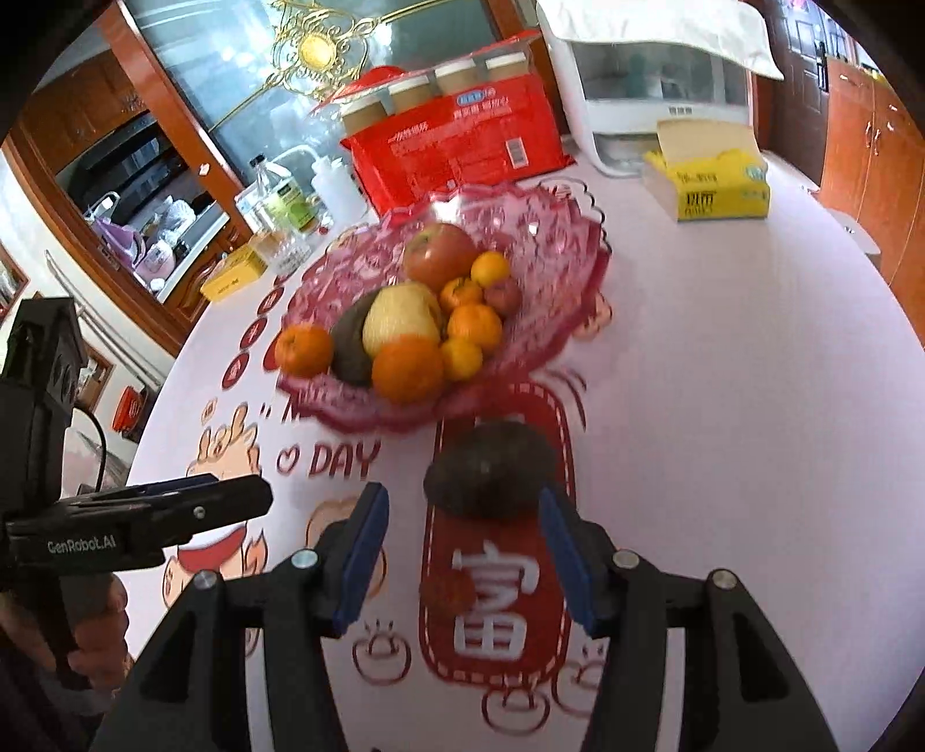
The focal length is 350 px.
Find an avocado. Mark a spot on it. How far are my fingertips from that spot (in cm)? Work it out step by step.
Where the fingertips would meet: at (466, 495), depth ≈ 12.9 cm
Avocado: at (490, 469), depth ≈ 17.5 cm
Forward = object depth - fingertip depth = 17.5 - 12.9 = 4.6 cm
Right of the fingertips ≈ 1.2 cm
Down from the fingertips ≈ -0.1 cm
Straight-line distance = √(forward² + right² + down²) = √(4.6² + 1.2² + (-0.1)²) = 4.8 cm
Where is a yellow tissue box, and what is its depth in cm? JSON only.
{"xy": [711, 185], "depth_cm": 24.3}
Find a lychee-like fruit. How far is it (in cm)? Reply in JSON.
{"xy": [503, 295], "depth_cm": 26.3}
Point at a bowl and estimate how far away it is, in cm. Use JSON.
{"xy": [555, 261], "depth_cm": 25.8}
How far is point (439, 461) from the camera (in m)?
0.20
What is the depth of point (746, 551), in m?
0.14
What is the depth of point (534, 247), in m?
0.28
